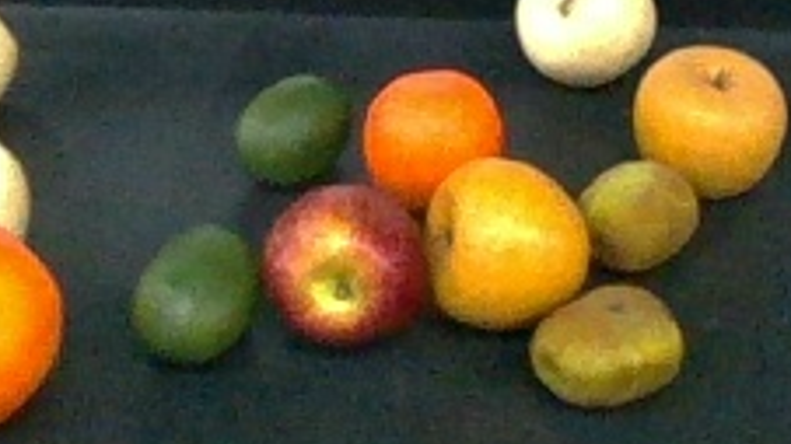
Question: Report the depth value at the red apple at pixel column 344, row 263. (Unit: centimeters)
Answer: It's about 69.0 cm away.

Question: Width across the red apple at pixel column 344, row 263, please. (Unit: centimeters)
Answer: Something like 7.9 cm.

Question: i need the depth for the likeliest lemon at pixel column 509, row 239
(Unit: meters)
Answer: The camera is 0.686 m from the likeliest lemon at pixel column 509, row 239.

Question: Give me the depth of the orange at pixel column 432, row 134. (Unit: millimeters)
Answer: Close to 768 mm.

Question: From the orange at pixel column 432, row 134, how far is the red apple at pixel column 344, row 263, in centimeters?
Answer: It comes to 11.0 cm.

